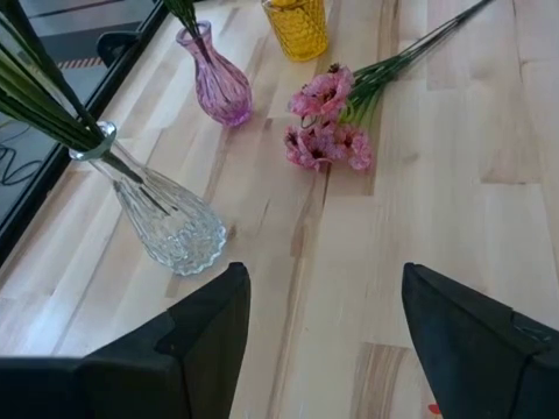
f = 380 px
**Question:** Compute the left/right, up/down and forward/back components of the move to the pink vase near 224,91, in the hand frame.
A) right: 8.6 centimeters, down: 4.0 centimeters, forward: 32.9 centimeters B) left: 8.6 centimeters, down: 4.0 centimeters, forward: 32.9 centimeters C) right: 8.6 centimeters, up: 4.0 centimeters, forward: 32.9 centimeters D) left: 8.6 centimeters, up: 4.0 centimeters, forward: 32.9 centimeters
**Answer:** D

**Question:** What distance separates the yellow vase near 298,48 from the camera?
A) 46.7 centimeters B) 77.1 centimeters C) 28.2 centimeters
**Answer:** A

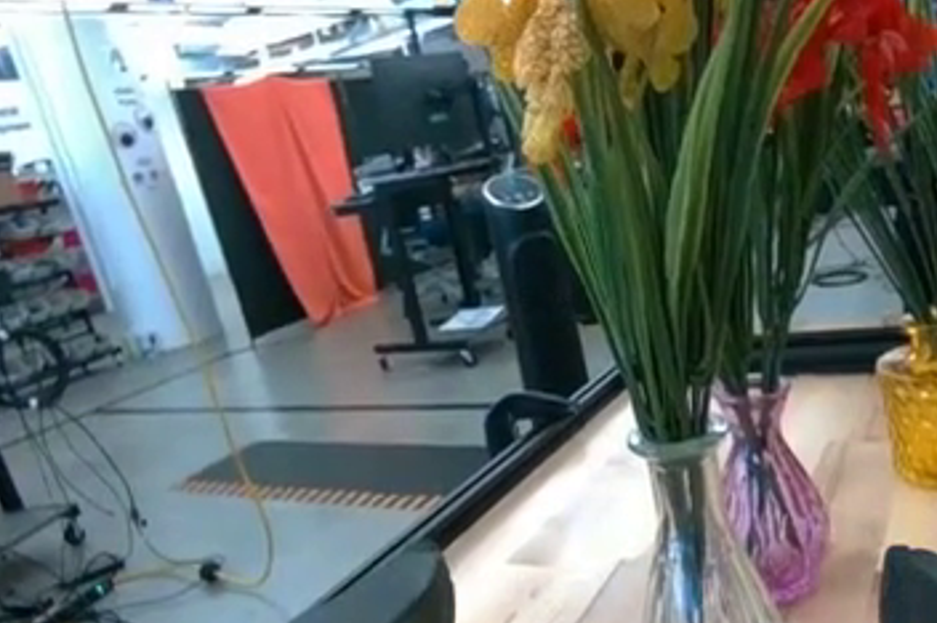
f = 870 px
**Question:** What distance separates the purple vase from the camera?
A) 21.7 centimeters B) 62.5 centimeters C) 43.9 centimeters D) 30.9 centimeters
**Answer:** C

